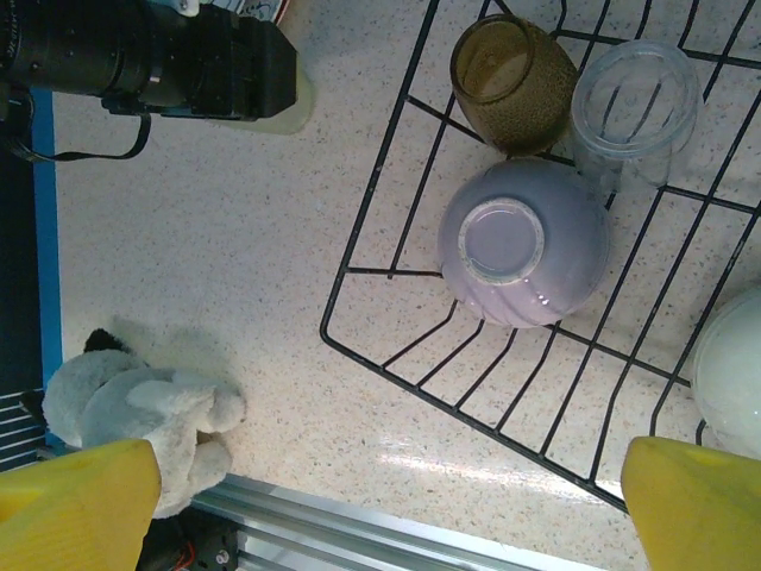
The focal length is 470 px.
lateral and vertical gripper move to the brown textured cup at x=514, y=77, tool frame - Right 7.0 centimeters and up 6.4 centimeters
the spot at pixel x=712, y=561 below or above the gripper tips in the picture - Below
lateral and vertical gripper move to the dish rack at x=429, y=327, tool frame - Right 3.7 centimeters and down 13.0 centimeters
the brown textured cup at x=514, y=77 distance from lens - 25.5 centimeters
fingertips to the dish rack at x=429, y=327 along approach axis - 27.0 centimeters
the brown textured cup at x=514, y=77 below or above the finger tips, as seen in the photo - Above
